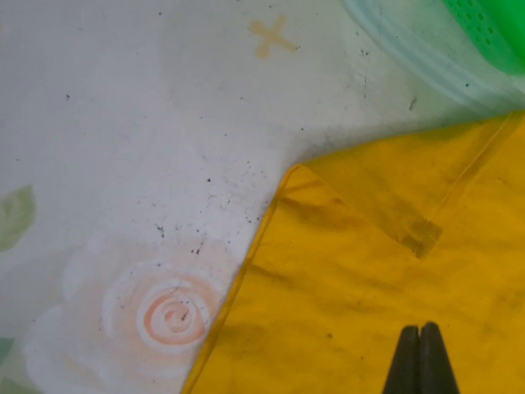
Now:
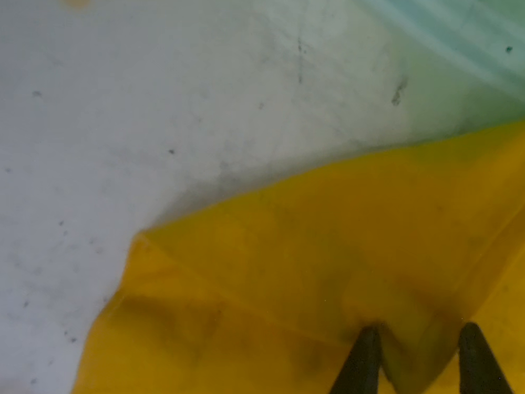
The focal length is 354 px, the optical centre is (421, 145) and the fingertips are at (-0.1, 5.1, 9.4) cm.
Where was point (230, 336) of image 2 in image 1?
[327, 222]
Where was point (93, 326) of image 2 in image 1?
[261, 214]
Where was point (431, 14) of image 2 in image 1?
[429, 66]
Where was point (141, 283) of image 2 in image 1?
[287, 193]
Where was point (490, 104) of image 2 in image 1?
[458, 112]
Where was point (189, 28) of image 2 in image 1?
[313, 70]
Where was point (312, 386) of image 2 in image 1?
[367, 252]
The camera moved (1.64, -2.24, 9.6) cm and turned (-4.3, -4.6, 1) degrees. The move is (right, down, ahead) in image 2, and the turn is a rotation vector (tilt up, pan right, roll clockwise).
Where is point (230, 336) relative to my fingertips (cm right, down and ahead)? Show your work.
In image 1: (327, 222)
Lens distortion: small
Corrected for the turn = (327, 222) rotated by (4.3, 4.6, -1) degrees = (359, 195)
Shift in y = 195 - 336 = -141 px
Pixels from centre = 195 - 145 = 50 px
Depth = (focal length * move down - pixels from centre * move ahead) / shift = (354 * (-2.24) - 50 * 9.6) / (-141) = (-792.96 - 480) / (-141) = -1272.96 / (-141) = 9.0 cm
Right of the camera ≈ -4.9 cm
Down from the camera ≈ 4.6 cm
From the fingertips = (right, down, depth) - fingertips = (-4.9, 4.6, 9.0) - (-0.1, 5.1, 9.4) = (-4.8, -0.5, -0.4) cm
Would closing now pinch that exact spot? maybe
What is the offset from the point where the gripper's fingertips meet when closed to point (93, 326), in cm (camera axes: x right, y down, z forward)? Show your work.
In image 1: (261, 214)
Lens distortion: small
Corrected for the turn = (261, 214) rotated by (4.3, 4.6, -1) degrees = (297, 187)
Shift in x = 297 - 93 = 204 px
Pixels from centre = 297 - 421 = -124 px
Depth = (focal length * move right - pixels from centre * move ahead) / shift = (354 * 1.64 - (-124) * 9.6) / 204 = (580.56 - (-1190.4)) / 204 = 1770.96 / 204 = 8.7 cm
Right of the camera ≈ -8.0 cm
Down from the camera ≈ 4.2 cm
From the fingertips = (right, down, depth) - fingertips = (-8.0, 4.2, 8.7) - (-0.1, 5.1, 9.4) = (-7.9, -0.9, -0.7) cm
Would closing now pinch that exact spot? no
